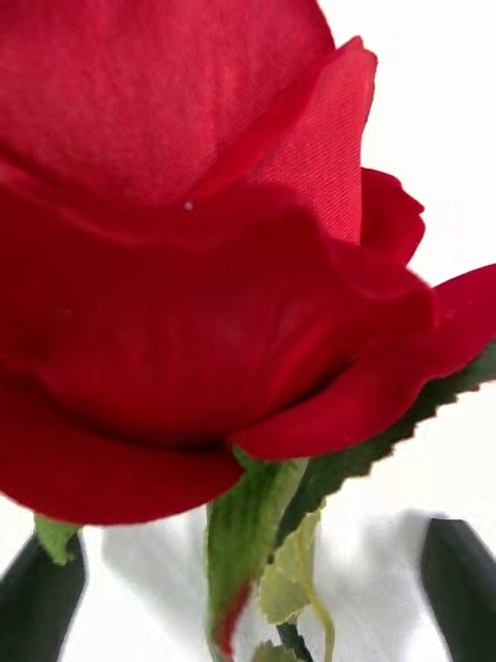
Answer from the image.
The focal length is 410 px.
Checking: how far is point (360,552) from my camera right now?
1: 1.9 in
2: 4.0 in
2
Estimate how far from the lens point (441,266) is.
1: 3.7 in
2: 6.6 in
1
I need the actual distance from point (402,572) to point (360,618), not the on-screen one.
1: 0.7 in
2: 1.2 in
1
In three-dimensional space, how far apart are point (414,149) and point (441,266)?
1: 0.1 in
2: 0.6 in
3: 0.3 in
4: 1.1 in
4
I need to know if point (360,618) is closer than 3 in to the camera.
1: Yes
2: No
2
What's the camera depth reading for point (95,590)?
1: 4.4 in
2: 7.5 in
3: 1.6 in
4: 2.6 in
1
